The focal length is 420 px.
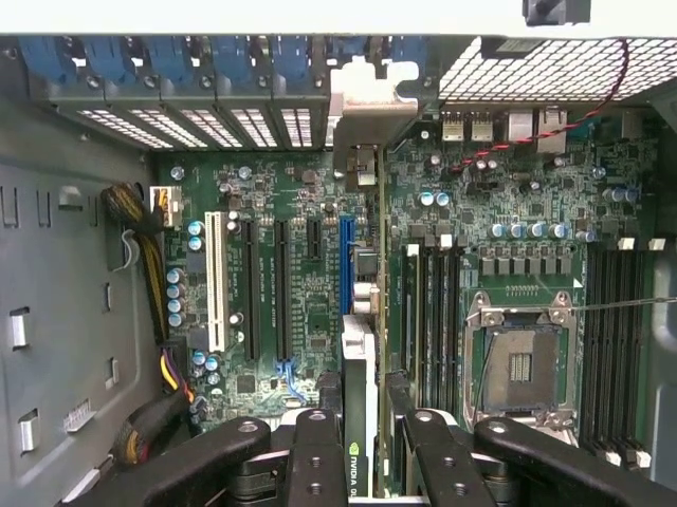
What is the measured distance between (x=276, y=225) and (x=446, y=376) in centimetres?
14.9

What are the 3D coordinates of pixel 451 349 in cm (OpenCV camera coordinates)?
(7.5, 6.0, 27.4)

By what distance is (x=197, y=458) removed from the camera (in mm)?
85

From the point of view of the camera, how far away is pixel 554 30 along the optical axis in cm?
11.6

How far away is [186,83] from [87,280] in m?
0.103

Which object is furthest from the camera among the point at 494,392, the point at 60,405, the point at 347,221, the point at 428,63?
the point at 494,392

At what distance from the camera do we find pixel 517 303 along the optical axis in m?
0.275

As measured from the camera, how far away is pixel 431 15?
0.370 ft

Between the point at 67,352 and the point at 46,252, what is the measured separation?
1.73 inches

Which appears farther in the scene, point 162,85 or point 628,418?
point 628,418

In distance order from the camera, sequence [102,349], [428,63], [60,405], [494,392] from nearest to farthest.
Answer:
[428,63] → [60,405] → [102,349] → [494,392]

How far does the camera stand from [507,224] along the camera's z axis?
0.888 ft

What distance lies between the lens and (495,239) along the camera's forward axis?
27.1 centimetres

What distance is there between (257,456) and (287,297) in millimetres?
168

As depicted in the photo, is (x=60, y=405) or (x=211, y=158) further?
(x=211, y=158)

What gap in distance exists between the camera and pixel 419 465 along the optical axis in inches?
3.30

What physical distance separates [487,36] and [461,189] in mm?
158

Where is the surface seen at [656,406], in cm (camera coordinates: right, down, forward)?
(21.7, 10.0, 28.0)

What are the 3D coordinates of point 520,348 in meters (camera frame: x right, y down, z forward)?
(0.122, 0.060, 0.276)

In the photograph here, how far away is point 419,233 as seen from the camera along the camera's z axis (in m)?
0.264

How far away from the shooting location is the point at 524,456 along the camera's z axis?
90mm

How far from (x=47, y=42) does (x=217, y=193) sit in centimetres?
13.2

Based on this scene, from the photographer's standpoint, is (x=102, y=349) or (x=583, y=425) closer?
(x=102, y=349)
